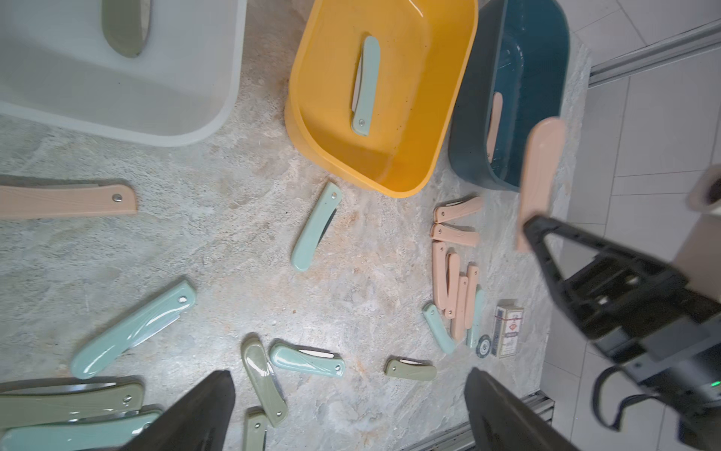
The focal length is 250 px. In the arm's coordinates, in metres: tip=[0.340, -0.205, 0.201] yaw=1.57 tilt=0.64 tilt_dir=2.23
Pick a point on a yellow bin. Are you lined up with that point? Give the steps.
Yellow bin: pixel (424, 32)
Spot straight below the gripper: (258, 272)
Offset right in the image ≈ 0.202 m
Offset up in the image ≈ 0.264 m
Image right, in the arm's axes = (cos(yaw), sin(yaw)) = (cos(1.57), sin(1.57)) = (0.001, 1.000)
Image up, in the arm's axes = (-sin(yaw), cos(yaw)) = (-1.000, 0.001)
Move = offset right * image right + offset up * image up = 0.202 * (0.001, 1.000) + 0.264 * (-1.000, 0.001) = (-0.264, 0.202) m
New position = tip + move = (0.340, -0.205) + (-0.264, 0.202) = (0.076, -0.003) m
Distance to move = sqrt((-0.264)^2 + 0.202^2) = 0.332 m
Lined up (within 0.02 m)? 0.332 >= 0.02, so no
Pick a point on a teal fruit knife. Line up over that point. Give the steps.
Teal fruit knife: pixel (156, 315)
Spot straight below the gripper: (258, 272)
Offset right in the image ≈ -0.084 m
Offset up in the image ≈ -0.024 m
Image right, in the arm's axes = (cos(yaw), sin(yaw)) = (cos(1.57), sin(1.57)) = (0.001, 1.000)
Image up, in the arm's axes = (-sin(yaw), cos(yaw)) = (-1.000, 0.001)
Move = offset right * image right + offset up * image up = -0.084 * (0.001, 1.000) + (-0.024) * (-1.000, 0.001) = (0.024, -0.084) m
New position = tip + move = (0.340, -0.205) + (0.024, -0.084) = (0.364, -0.289) m
Distance to move = sqrt(0.024^2 + (-0.084)^2) = 0.087 m
Already lined up (within 0.02 m)? 0.087 >= 0.02, so no
